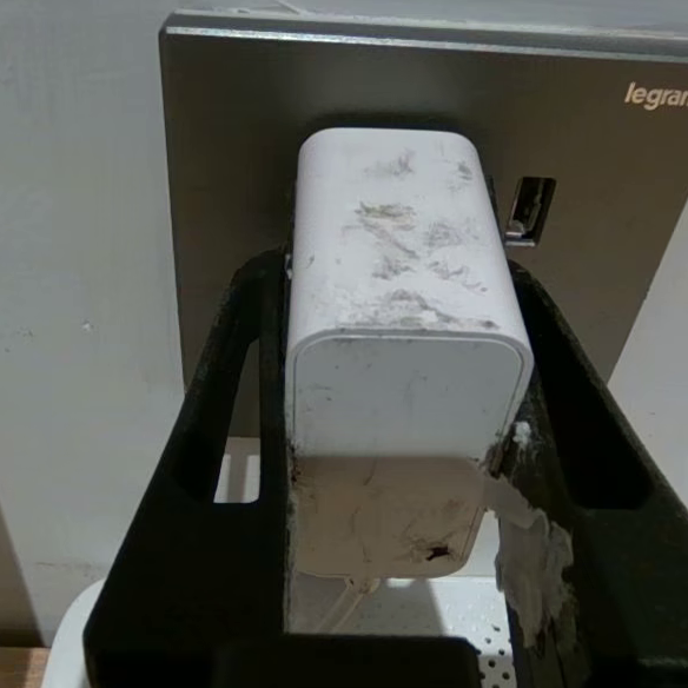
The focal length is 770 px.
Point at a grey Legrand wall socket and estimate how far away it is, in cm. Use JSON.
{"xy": [584, 110], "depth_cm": 11.5}
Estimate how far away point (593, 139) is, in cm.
11.8
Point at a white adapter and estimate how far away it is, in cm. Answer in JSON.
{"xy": [407, 359], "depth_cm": 9.2}
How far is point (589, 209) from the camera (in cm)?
12.6
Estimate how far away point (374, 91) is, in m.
0.113
